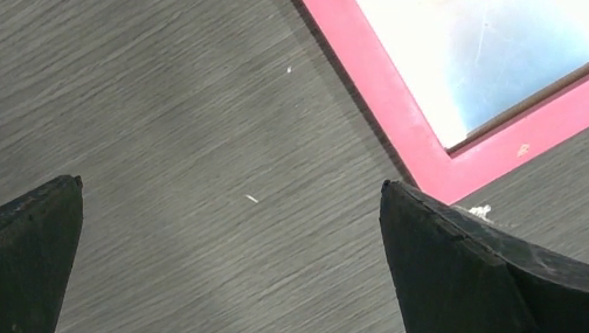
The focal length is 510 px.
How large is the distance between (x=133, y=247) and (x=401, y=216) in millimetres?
176

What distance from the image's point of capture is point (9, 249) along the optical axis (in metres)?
0.10

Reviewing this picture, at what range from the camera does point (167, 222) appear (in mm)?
265

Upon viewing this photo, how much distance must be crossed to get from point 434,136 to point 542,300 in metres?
0.19

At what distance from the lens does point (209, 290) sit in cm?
27.7

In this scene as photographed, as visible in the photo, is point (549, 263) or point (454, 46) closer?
point (549, 263)

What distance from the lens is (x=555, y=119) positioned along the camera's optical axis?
0.852 ft

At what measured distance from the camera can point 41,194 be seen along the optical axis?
12.2 centimetres

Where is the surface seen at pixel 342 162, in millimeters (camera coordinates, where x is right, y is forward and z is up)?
(24, 267, 2)

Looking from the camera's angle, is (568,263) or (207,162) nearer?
(568,263)

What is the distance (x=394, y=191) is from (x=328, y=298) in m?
0.16

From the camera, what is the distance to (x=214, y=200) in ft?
0.87

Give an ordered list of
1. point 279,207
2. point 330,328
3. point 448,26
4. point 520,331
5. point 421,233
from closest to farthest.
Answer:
point 520,331, point 421,233, point 448,26, point 279,207, point 330,328

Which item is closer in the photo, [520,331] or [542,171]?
[520,331]

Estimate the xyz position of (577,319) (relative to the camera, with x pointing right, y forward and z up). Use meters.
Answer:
(0.036, 0.070, -0.019)

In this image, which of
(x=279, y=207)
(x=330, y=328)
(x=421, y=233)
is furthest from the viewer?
(x=330, y=328)

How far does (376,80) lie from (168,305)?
0.16 metres

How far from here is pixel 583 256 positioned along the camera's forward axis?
295 mm

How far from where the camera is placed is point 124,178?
0.26 m

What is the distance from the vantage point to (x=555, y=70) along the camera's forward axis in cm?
25.9

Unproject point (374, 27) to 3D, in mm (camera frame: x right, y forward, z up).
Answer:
(38, 246, 68)

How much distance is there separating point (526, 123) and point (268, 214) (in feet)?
0.45
